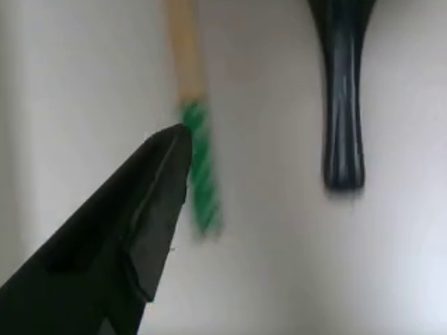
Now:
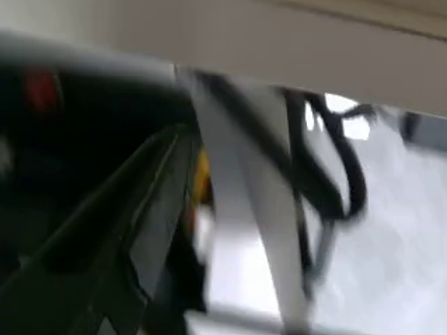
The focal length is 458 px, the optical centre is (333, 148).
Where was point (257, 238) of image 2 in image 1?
out of view
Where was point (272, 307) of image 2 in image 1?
out of view
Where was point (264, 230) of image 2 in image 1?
out of view
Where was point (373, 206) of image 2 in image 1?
out of view
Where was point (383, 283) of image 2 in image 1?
out of view
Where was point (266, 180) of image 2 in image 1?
out of view
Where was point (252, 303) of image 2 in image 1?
out of view
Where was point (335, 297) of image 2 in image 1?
out of view
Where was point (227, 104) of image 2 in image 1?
out of view
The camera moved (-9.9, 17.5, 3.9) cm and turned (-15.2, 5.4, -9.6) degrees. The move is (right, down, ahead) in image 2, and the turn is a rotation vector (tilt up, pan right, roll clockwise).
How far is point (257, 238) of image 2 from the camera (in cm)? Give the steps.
Match in image 1: out of view, so can't triangulate
Estimated depth ≈ 49.6 cm
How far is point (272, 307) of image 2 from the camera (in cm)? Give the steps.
Match in image 1: out of view, so can't triangulate
Estimated depth ≈ 53.7 cm
